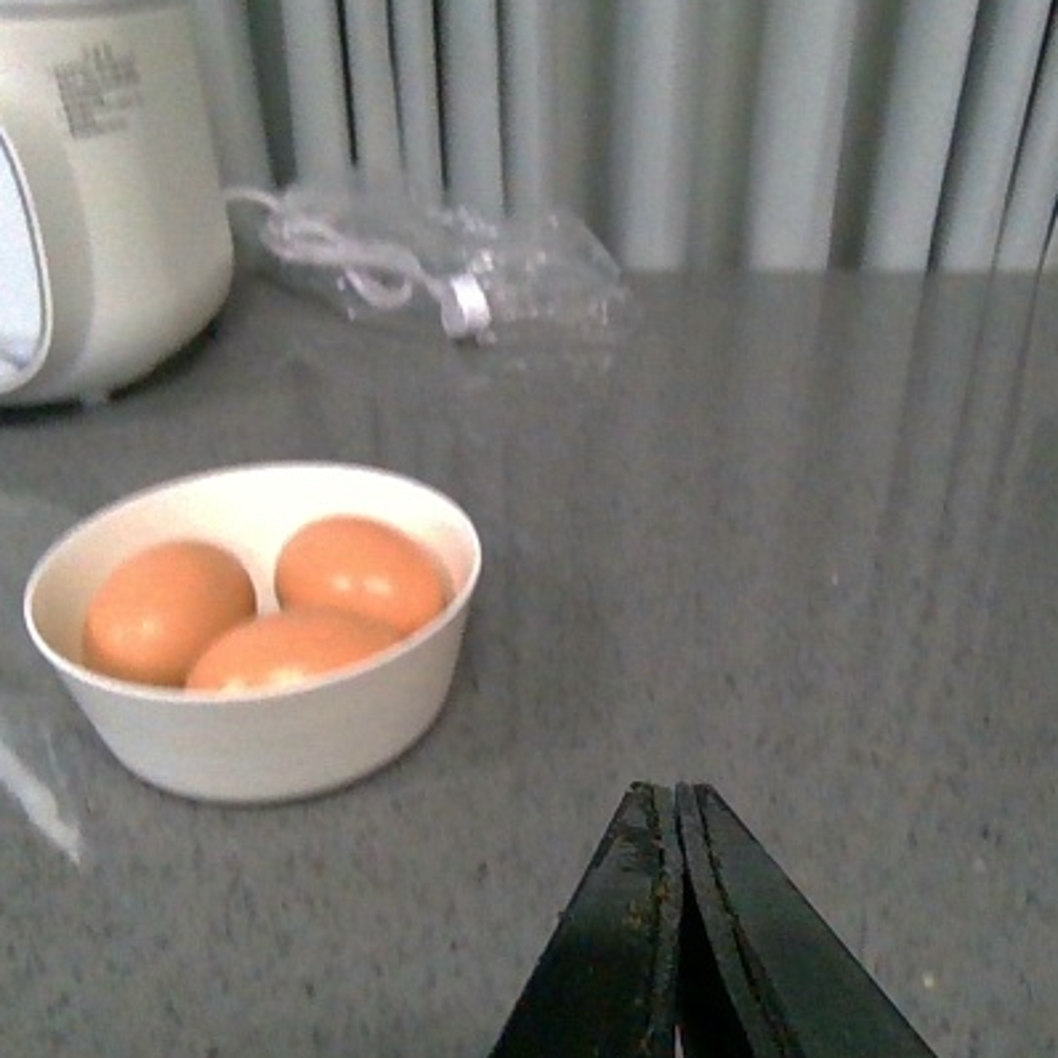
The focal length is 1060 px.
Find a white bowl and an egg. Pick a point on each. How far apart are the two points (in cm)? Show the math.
White bowl: pixel (283, 742), depth ≈ 24.6 cm
Egg: pixel (166, 604), depth ≈ 27.6 cm
Difference across the image ≈ 5.0 cm
Depth difference = 27.6 - 24.6 = 3.0 cm
Distance = √(difference across the image² + depth difference²) = √(5.0² + 3.0²) = 5.8 cm
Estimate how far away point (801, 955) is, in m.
0.075
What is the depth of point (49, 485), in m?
0.428
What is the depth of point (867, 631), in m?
0.342
